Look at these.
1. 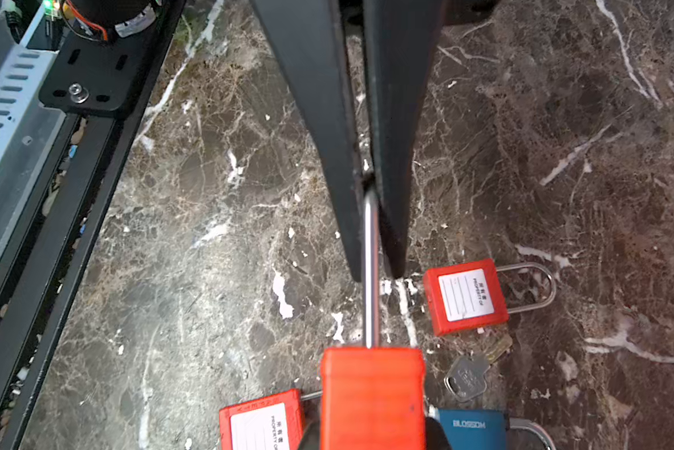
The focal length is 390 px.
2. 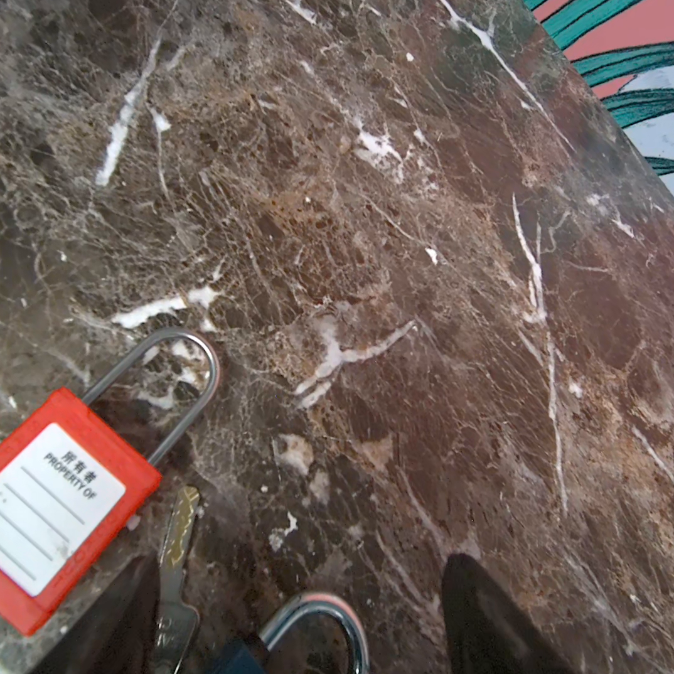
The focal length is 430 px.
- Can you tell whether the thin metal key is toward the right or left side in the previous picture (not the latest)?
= right
